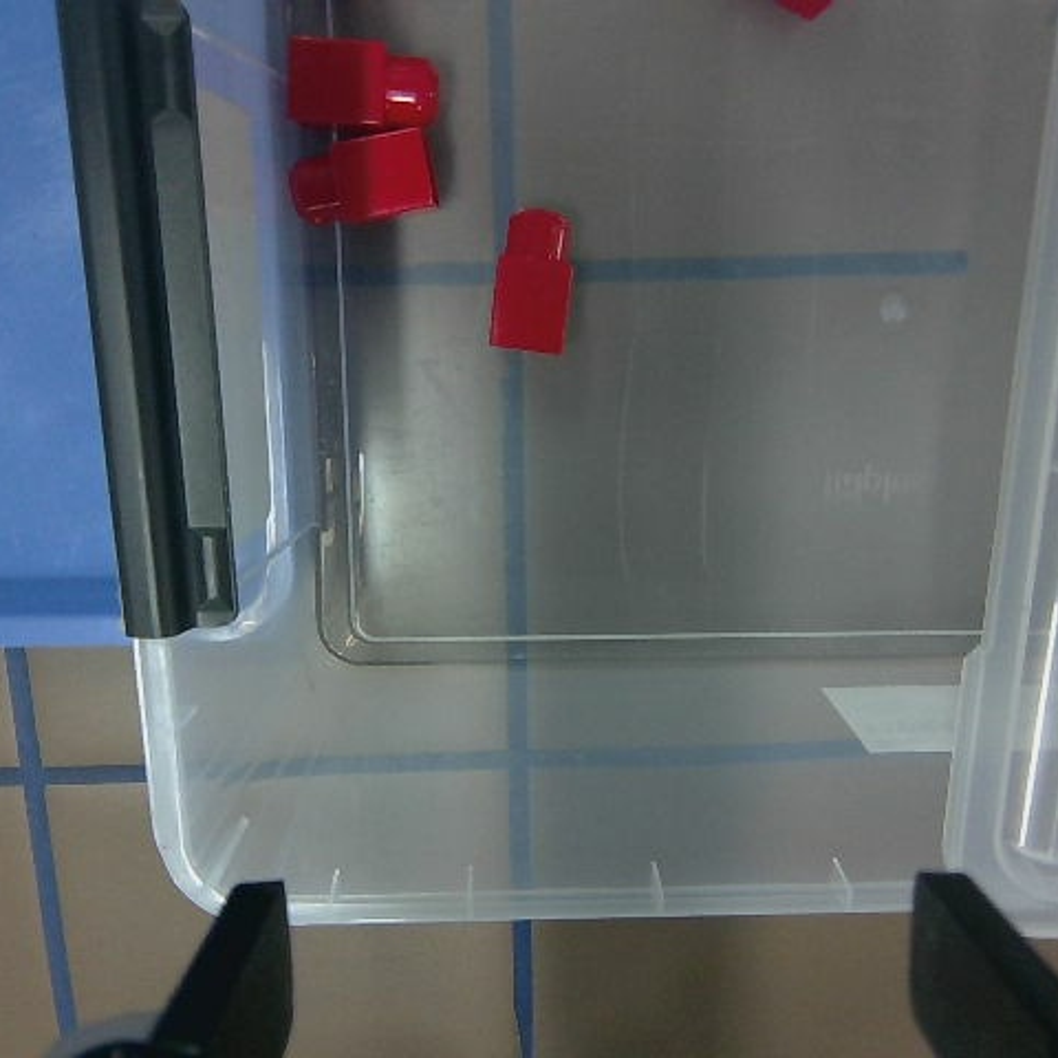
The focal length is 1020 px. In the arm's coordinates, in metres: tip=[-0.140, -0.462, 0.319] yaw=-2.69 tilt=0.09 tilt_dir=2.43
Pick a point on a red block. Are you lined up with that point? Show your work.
Red block: at (536, 274)
Going straight down, the gripper lands at: (519, 518)
Gap right in the picture ≈ 0.008 m
Gap up in the picture ≈ 0.108 m
Picture right, in the arm's axes = (cos(yaw), sin(yaw)) = (cos(-2.69), sin(-2.69)) = (-0.900, -0.436)
Picture up, in the arm's axes = (-sin(yaw), cos(yaw)) = (0.436, -0.900)
Move = gap right · picture right + gap up · picture up = 0.008 · (-0.900, -0.436) + 0.108 · (0.436, -0.900) = (0.040, -0.101) m
New position = tip + move = (-0.140, -0.462) + (0.040, -0.101) = (-0.100, -0.563) m
Length of the move = √(0.040² + (-0.101)²) = 0.109 m
Lined up (within 0.02 m)? 0.109 ≥ 0.02, so no
